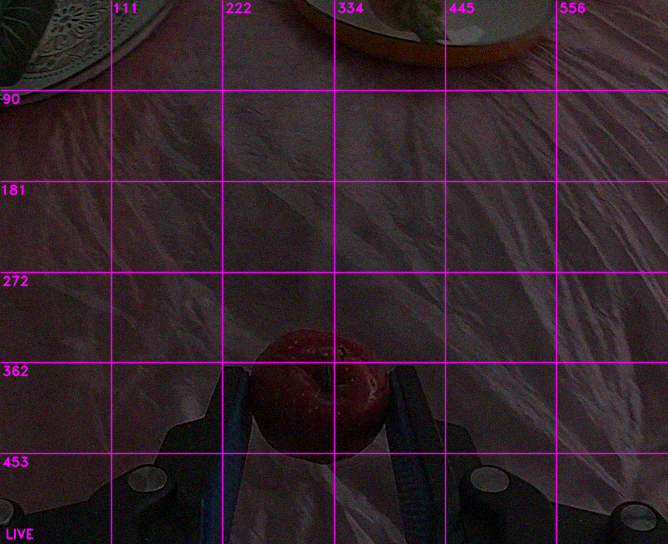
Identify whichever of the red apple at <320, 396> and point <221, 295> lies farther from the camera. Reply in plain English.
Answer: Between the red apple at <320, 396> and point <221, 295>, the one lying at greater depth is point <221, 295>.
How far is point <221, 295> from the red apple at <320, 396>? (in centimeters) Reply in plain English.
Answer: The distance of point <221, 295> from the red apple at <320, 396> is about 10 cm.
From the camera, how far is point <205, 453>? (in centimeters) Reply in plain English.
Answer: The distance from the camera to point <205, 453> comes out to 9 cm.
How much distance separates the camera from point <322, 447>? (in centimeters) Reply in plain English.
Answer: From where the picture was taken, point <322, 447> is about 10 cm away.
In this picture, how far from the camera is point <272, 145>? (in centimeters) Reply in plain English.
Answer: The z-distance from the camera to point <272, 145> is 22 cm.
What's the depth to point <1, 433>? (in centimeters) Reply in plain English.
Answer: From the viewpoint of this photo, point <1, 433> is 16 cm away.
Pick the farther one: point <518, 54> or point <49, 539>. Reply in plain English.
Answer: Between point <518, 54> and point <49, 539>, the object deeper in the scene is point <518, 54>.
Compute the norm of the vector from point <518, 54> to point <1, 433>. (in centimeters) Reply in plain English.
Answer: The real-world distance between point <518, 54> and point <1, 433> is approximately 33 cm.
